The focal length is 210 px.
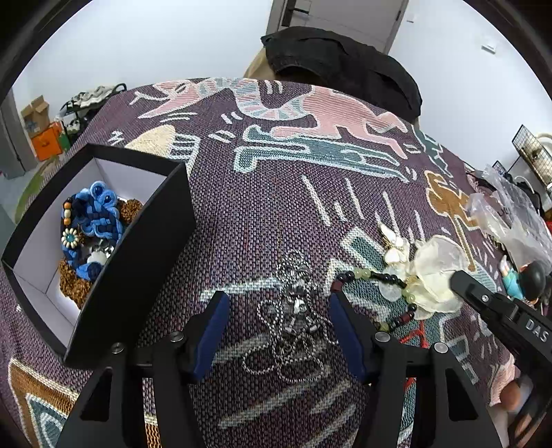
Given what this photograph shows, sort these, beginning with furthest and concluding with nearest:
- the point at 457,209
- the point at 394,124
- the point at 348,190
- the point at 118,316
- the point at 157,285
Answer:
the point at 394,124
the point at 457,209
the point at 348,190
the point at 157,285
the point at 118,316

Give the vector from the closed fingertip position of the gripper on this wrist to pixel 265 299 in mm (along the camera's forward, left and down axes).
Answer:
(1, 8, 3)

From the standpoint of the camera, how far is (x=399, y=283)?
0.496 feet

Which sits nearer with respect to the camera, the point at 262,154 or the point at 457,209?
the point at 262,154

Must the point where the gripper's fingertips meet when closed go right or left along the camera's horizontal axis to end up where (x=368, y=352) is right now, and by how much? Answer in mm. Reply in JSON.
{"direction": "right", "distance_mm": 35}

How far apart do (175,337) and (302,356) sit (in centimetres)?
7.7

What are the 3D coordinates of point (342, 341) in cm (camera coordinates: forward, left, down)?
(9.2, -3.1, 4.9)

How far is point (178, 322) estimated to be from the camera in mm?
112

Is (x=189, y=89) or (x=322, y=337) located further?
(x=189, y=89)

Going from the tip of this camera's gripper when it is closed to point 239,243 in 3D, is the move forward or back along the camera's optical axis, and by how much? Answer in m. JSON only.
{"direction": "forward", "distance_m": 0.019}

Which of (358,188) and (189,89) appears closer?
(358,188)

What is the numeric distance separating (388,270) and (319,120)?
243mm

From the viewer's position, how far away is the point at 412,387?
10.7cm

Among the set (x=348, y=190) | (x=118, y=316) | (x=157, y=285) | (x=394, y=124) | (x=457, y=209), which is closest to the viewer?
(x=118, y=316)

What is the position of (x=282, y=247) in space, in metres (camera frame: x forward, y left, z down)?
(0.154, -0.003, 0.006)

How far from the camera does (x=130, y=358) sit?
61 mm

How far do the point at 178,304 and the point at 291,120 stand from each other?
27.2 centimetres

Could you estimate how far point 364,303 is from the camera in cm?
14.1

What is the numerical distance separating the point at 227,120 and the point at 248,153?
0.084 metres

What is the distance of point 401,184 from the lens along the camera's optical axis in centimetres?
23.4

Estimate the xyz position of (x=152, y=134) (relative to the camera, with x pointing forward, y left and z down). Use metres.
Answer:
(0.205, 0.154, -0.130)

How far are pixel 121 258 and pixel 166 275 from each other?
0.053 metres

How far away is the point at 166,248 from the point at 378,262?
15.9 cm

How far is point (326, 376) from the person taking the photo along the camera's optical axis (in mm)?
110

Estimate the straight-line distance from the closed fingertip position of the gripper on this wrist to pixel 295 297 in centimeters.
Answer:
1.3

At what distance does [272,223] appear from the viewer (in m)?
0.165

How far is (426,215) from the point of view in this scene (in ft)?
0.709
